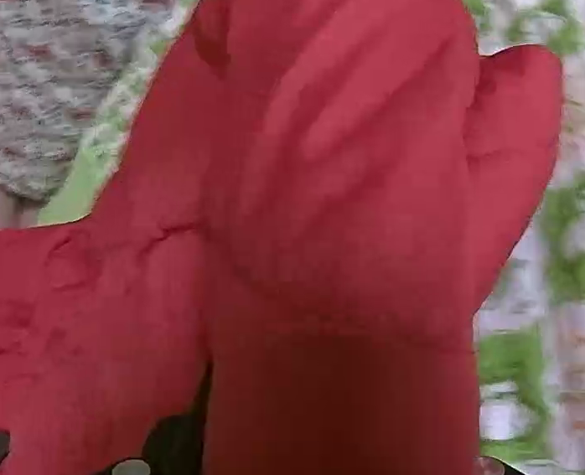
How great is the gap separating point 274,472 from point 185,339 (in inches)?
2.63

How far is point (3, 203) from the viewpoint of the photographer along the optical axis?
932 millimetres

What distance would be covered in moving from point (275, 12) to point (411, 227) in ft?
0.252

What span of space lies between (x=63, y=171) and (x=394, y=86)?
0.907m

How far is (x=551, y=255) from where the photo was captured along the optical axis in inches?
6.08

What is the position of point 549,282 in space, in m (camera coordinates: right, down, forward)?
(0.083, 0.015, 0.151)

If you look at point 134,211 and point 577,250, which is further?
point 134,211

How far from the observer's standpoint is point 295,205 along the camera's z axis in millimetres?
100

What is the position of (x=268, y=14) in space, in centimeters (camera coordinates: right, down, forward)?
(-0.7, -6.2, 13.3)

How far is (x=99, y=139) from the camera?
2.504ft

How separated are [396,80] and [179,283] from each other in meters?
0.081

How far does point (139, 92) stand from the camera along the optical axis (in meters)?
0.657

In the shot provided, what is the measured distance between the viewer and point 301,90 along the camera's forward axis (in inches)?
4.33

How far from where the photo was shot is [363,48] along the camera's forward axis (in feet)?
0.357

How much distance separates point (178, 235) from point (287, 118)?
57mm

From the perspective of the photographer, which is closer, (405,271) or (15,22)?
(405,271)

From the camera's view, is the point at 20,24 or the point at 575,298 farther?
the point at 20,24

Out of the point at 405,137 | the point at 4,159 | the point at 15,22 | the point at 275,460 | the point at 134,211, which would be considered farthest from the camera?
the point at 4,159

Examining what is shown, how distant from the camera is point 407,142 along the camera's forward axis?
97 millimetres

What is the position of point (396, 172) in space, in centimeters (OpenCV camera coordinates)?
(1.9, -1.2, 9.5)

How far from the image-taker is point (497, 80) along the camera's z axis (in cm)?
14.3

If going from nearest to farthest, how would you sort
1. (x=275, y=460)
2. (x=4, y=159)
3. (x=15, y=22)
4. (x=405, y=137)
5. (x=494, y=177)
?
(x=275, y=460) → (x=405, y=137) → (x=494, y=177) → (x=15, y=22) → (x=4, y=159)

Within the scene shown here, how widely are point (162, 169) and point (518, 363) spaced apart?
13.1 cm
